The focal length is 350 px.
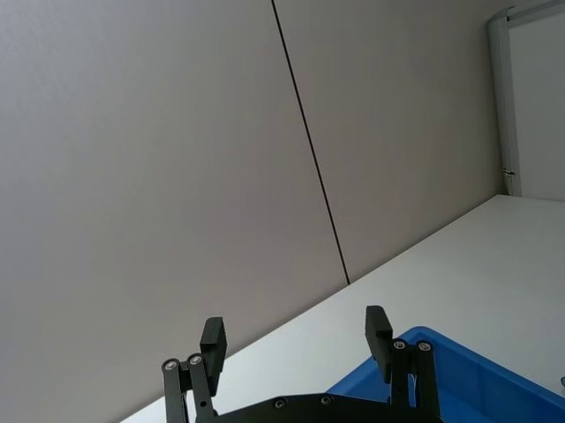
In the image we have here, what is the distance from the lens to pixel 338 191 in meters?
0.583

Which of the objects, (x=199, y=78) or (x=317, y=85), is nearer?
(x=199, y=78)

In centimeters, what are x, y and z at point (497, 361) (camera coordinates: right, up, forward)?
(23.1, -16.9, 37.4)

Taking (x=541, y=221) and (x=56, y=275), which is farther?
(x=541, y=221)

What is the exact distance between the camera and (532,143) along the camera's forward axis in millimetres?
679

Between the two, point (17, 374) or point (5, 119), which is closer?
point (5, 119)

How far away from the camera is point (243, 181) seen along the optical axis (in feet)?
1.648

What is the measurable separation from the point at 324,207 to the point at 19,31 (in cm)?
44.4

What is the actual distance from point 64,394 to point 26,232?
0.212m

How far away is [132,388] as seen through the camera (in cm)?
47.2

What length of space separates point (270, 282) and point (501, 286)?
33.5 centimetres

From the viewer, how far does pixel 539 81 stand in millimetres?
627

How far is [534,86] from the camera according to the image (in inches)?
25.09

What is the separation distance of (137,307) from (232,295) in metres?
0.134

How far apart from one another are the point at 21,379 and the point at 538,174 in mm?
912

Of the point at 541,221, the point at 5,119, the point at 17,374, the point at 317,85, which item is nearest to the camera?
the point at 5,119

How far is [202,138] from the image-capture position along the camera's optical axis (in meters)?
0.466

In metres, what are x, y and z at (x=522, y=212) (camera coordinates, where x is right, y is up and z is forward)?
(0.464, -0.012, 0.672)

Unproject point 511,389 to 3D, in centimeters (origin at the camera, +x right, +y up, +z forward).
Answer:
(18.8, -15.1, 28.4)

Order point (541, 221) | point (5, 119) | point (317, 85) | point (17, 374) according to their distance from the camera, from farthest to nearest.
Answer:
point (541, 221)
point (317, 85)
point (17, 374)
point (5, 119)

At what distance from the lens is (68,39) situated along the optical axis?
380 mm

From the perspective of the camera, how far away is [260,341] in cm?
51.8

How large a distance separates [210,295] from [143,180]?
19.1cm
